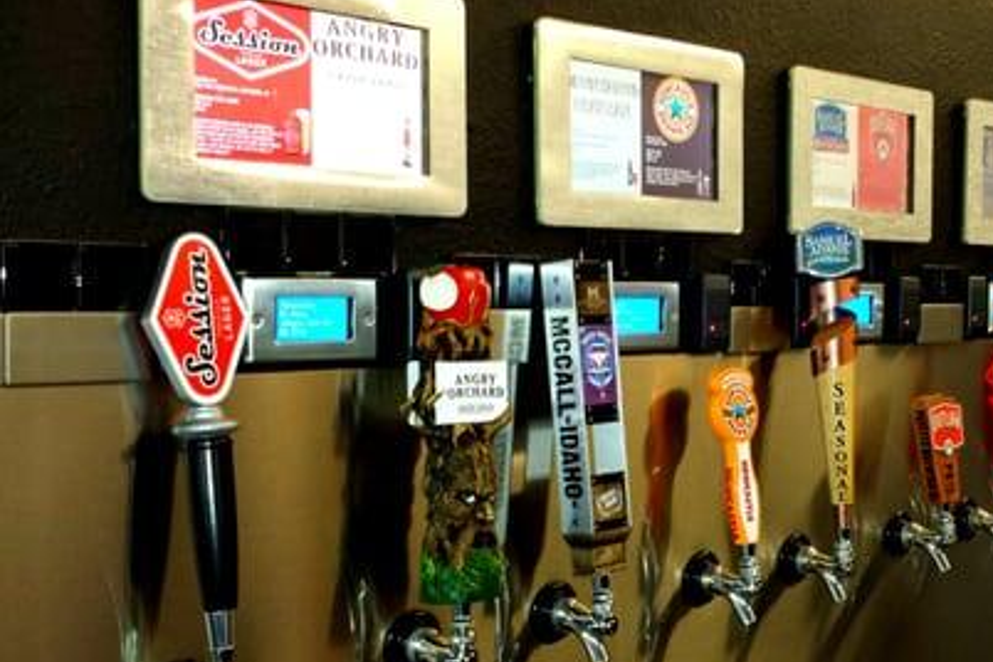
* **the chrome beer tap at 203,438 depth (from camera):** 65.0 inches
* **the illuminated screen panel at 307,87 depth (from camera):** 70.2 inches
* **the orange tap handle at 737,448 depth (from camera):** 82.8 inches
